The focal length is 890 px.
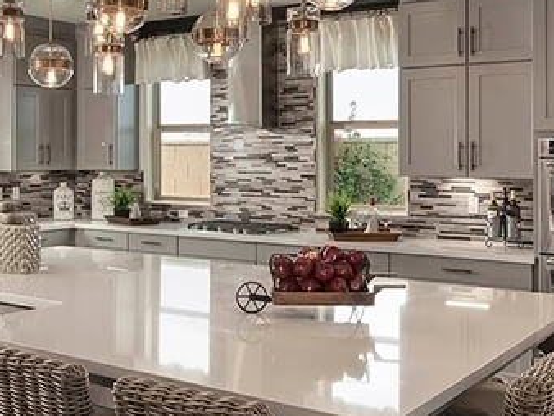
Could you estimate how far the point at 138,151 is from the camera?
748 centimetres

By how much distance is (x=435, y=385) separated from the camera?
2076 millimetres

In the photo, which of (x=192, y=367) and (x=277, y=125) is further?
(x=277, y=125)

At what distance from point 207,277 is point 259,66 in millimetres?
2867

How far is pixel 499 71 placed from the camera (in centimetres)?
533

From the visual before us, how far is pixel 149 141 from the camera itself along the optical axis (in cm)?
749

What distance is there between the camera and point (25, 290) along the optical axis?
3.40 m

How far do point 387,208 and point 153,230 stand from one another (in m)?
1.71

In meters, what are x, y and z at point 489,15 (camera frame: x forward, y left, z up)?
(5.37, -1.23, 1.12)

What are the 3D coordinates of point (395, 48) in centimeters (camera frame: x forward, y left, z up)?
(602, -78, 105)

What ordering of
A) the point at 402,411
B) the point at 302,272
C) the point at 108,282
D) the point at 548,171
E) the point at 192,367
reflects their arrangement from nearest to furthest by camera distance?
the point at 402,411
the point at 192,367
the point at 302,272
the point at 108,282
the point at 548,171

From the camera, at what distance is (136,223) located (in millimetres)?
6917

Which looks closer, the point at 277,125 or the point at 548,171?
the point at 548,171

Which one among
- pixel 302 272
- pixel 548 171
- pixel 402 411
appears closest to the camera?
pixel 402 411

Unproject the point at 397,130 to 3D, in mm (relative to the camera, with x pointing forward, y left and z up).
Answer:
(6226, -823, 529)

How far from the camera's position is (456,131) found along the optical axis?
550 cm

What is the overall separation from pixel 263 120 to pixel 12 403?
4.41 metres

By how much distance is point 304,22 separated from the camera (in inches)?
146

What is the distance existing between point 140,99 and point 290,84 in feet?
4.93

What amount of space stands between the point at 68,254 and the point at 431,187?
2.62 metres

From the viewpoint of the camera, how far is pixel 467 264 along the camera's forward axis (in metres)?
5.17

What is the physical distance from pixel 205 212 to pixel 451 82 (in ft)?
7.91

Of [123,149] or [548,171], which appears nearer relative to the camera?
[548,171]
